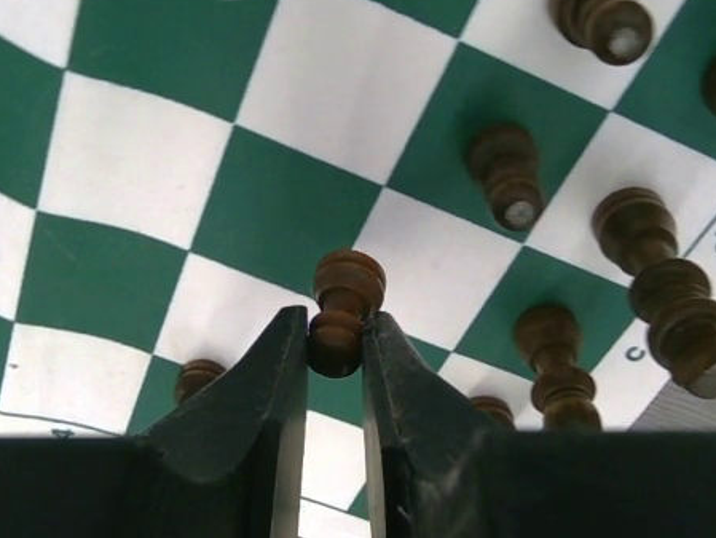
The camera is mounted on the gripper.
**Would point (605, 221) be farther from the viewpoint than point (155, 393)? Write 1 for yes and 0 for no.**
0

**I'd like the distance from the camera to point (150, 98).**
0.150 metres.

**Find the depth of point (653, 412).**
0.198 metres.

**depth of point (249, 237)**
0.169 metres.

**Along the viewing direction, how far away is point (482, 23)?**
0.139 metres.

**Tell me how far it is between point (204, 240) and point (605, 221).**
0.095 metres.

